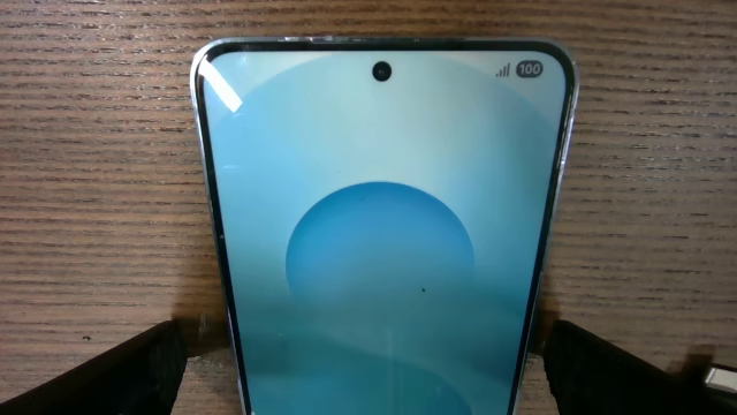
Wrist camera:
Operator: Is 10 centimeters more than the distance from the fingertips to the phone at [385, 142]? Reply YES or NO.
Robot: YES
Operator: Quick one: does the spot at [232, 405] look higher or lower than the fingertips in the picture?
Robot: lower
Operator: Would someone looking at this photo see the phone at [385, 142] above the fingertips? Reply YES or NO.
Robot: YES
